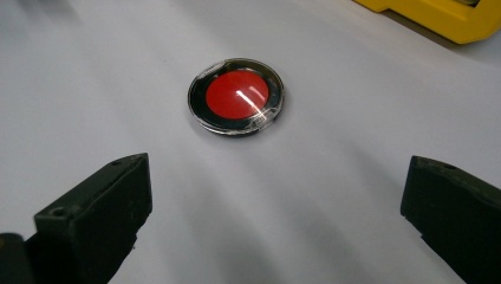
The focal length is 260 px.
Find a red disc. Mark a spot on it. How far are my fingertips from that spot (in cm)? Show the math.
Where the fingertips would meet: pixel (270, 156), depth ≈ 11.2 cm
Red disc: pixel (236, 91), depth ≈ 16.8 cm
Ahead = object depth − fingertip depth = 16.8 − 11.2 = 5.6 cm
Right of the fingertips ≈ -1.7 cm
Down from the fingertips ≈ -3.9 cm
Straight-line distance = √(ahead² + right² + down²) = √(5.6² + (-1.7)² + (-3.9)²) = 7.0 cm
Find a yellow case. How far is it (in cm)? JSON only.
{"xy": [464, 23], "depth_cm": 16.9}
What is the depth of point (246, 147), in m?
0.154
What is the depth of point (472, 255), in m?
0.066
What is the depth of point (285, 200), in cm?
13.6
